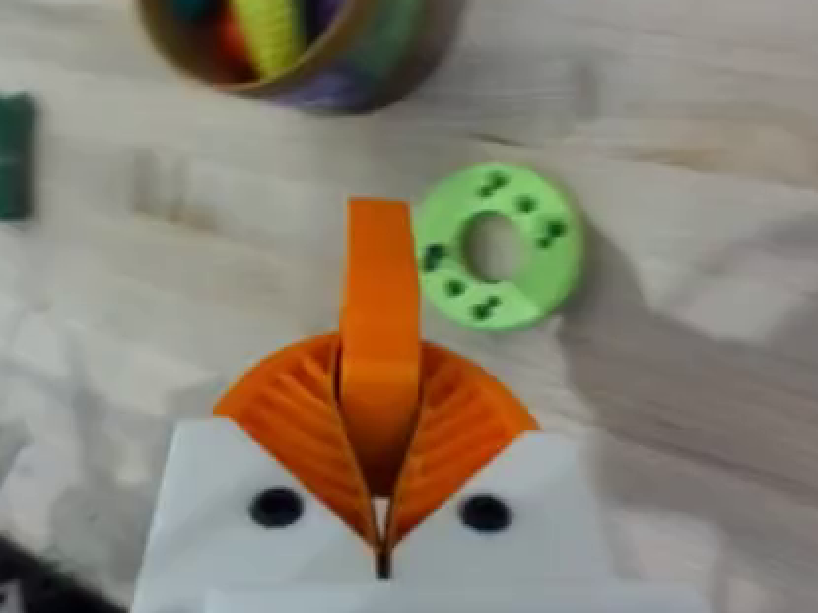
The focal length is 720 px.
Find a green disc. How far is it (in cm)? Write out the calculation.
Position in the image: (493, 306)
Endpoints: (499, 164), (499, 330)
Apparent size = 330 - 164 = 166 px
True size ≈ 8.5 cm
Depth = focal length * true size / apparent size = 720 * 8.5 / 166 = 36.9 cm
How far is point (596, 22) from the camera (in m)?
0.36
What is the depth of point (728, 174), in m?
0.34
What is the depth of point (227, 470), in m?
0.13
